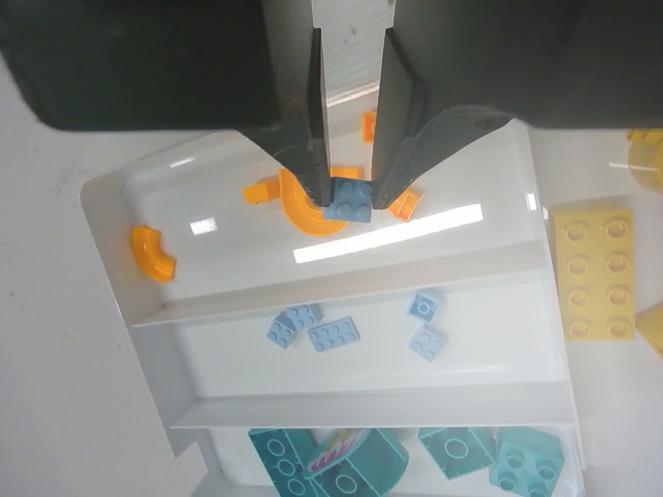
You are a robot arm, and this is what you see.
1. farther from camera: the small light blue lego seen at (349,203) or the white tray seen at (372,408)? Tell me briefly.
Farther: the white tray
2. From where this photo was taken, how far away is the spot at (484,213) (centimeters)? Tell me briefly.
Approximately 21.4 centimetres.
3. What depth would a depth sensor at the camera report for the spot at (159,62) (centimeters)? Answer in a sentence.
It's roughly 3.0 centimetres from the lens.
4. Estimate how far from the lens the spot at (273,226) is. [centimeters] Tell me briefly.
25.8 centimetres from the camera.
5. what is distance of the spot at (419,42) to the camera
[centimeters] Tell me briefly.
Around 6.6 centimetres.
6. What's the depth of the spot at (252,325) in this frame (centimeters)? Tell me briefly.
About 28.2 centimetres.
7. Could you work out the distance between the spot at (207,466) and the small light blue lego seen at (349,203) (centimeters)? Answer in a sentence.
My estimate is 27.6 centimetres.
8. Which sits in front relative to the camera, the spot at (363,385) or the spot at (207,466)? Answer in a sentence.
The spot at (363,385) sits closer.
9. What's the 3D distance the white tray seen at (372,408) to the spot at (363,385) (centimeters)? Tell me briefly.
Looks like 1.9 centimetres.
